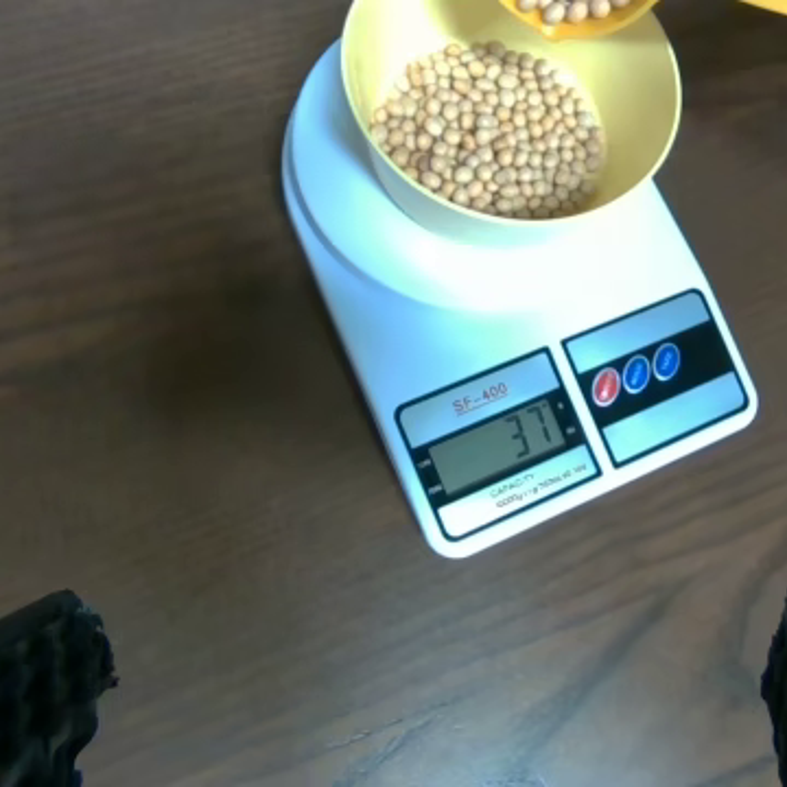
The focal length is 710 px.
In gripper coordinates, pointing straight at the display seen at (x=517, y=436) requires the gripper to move down.
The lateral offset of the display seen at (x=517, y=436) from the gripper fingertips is 0.029 m right.
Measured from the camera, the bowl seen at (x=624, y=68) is 0.271 m away.
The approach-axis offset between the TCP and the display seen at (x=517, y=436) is 0.171 m.
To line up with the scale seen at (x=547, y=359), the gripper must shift right.
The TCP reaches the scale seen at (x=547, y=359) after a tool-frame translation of 0.041 m right, 0.040 m down and 0.189 m forward.
